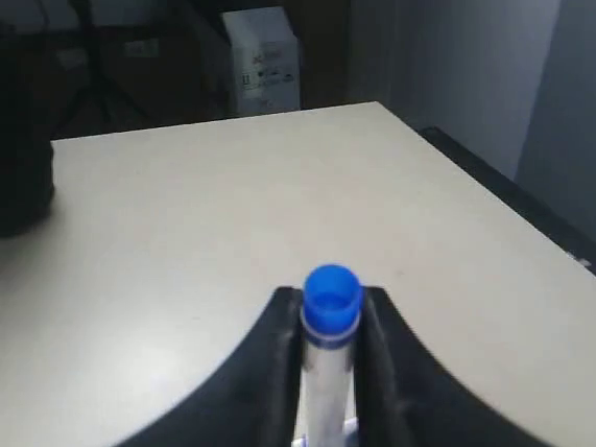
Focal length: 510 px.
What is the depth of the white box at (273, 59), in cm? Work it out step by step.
Real size ≈ 20.7 cm
Opposite edges: (231, 65), (298, 56)
Size in pixels = √((298 − 231)² + (65 − 56)²) = 68 px
Depth = focal length × real size ÷ size in pixels = 510 × 20.7 ÷ 68 = 155.2 cm
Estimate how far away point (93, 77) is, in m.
1.47
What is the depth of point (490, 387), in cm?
42.1
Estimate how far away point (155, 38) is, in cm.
170.6
